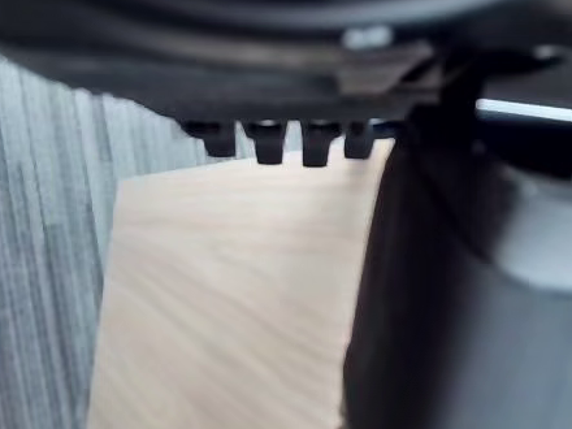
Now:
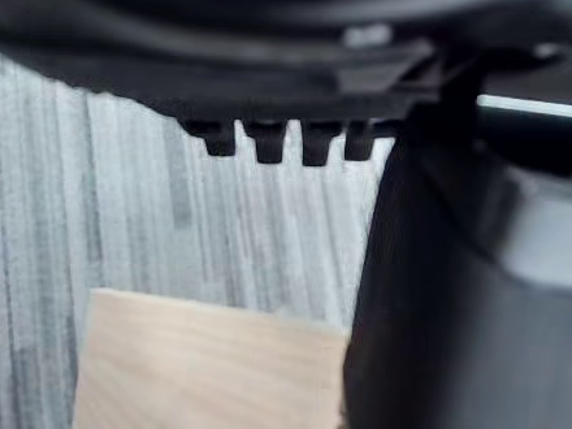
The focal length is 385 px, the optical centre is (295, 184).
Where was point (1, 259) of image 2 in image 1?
[30, 154]
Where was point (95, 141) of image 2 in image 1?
hidden
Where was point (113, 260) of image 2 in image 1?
[121, 161]
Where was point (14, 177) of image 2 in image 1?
[34, 88]
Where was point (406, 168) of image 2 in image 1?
on the gripper
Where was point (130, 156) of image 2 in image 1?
hidden
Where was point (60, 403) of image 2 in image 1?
[85, 269]
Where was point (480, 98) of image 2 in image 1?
on the gripper
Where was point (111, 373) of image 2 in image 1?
[117, 228]
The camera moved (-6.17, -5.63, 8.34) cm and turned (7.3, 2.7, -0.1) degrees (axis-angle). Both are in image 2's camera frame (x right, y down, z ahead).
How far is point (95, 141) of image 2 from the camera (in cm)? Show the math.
Match in image 1: hidden, so can't triangulate
Depth by eye ≈ 49.7 cm
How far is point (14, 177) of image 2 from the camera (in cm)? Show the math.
Match in image 1: (34, 88)
Lens distortion: small
Corrected for the turn = (34, 88) rotated by (-7.3, -2.7, 0.1) degrees = (13, 136)
Shift in y = 136 - 177 = -41 px
Pixels from centre = 136 - 184 = -48 px
Depth = (focal length × move down - pixels from centre × move ahead) / shift = (385 × (-5.63) - (-48) × 8.34) / (-41) = (-2167.55 - (-400.32)) / (-41) = -1767.23 / (-41) = 43.1 cm
